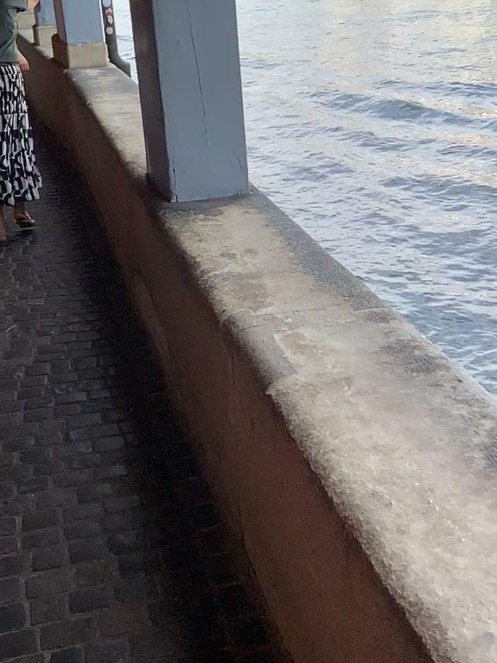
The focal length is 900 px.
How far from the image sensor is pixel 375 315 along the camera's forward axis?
2196 mm

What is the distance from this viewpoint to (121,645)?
209 centimetres

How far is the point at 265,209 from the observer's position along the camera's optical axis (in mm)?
3004

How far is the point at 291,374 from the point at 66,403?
1452 millimetres

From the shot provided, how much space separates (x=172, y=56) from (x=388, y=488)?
195cm

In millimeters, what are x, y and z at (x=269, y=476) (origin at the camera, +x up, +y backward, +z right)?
(-303, -1929, 45)

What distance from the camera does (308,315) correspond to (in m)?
2.20

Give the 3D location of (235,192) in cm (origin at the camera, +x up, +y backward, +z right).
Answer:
(49, -315, -4)

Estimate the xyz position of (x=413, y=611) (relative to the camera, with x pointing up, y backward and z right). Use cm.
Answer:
(-38, -126, 22)

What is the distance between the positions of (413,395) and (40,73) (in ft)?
12.2

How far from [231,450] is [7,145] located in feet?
10.2

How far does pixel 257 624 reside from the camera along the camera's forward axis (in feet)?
6.99

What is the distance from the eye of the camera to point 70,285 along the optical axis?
4283mm

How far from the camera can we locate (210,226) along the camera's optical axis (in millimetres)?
2856

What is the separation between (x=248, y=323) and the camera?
2.18m

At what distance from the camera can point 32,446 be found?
2.91 m
